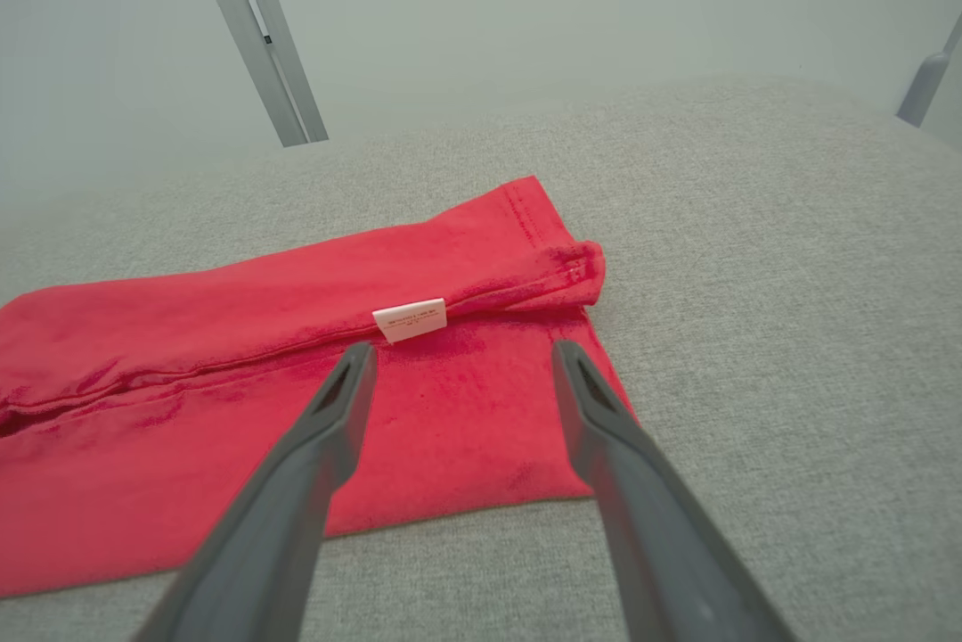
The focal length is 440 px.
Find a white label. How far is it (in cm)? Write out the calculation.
Pixel: (410, 319)
Opposite edges: (380, 327), (445, 314)
Apparent size = √((445 − 380)² + (327 − 314)²) = 66 px
Actual size ≈ 2.6 cm
Distance from the camera = focal length × actual size ÷ apparent size = 440 × 2.6 ÷ 66 = 17.3 cm
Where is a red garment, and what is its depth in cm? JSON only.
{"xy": [141, 380], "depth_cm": 19.2}
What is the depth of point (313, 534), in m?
0.07
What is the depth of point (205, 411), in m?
0.18
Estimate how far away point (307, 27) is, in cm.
59.4
